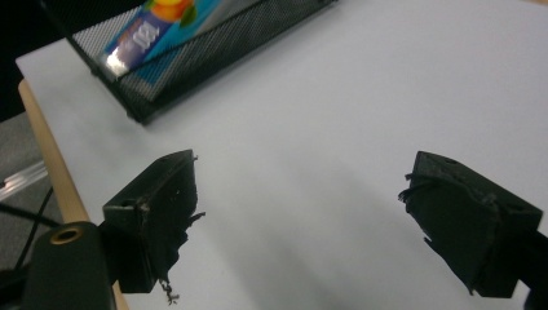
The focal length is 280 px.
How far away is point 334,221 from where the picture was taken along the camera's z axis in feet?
0.651

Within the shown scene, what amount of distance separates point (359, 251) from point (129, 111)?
232 millimetres

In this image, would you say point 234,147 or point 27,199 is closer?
point 234,147

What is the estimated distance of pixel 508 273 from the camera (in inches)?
2.60

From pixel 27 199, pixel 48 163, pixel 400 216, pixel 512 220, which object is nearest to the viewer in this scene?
pixel 512 220

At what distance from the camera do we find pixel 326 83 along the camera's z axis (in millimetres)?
287

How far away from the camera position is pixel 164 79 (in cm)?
26.7

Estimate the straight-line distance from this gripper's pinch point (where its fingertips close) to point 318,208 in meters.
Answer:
0.102

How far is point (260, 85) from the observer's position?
297 millimetres

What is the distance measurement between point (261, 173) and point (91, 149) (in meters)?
0.175

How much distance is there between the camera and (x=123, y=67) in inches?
9.52

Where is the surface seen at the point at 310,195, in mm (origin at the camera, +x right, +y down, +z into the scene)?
(28, 31, 213)

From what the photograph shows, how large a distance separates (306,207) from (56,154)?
256mm

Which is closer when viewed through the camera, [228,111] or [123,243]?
[123,243]

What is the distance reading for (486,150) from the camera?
218 mm

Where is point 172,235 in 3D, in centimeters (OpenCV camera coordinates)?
(-2.8, 2.2, 7.7)

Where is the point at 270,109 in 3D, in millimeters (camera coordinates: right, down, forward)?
(-3, -44, 275)

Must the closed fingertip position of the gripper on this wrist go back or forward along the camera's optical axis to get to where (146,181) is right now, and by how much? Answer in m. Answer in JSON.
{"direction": "back", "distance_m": 0.039}

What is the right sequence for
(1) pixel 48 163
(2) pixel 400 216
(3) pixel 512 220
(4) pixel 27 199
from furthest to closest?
(4) pixel 27 199 > (1) pixel 48 163 > (2) pixel 400 216 > (3) pixel 512 220

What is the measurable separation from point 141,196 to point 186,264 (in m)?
0.145

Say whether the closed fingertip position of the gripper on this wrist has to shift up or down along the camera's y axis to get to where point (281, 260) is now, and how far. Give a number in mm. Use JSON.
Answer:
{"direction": "down", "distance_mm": 64}

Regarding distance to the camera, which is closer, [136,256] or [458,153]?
[136,256]

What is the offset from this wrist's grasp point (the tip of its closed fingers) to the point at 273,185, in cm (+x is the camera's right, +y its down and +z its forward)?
(-0.9, 1.8, 11.0)

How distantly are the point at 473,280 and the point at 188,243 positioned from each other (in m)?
0.175

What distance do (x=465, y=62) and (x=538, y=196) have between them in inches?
5.99

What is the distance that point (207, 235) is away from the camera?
204 millimetres

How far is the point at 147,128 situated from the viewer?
279 millimetres
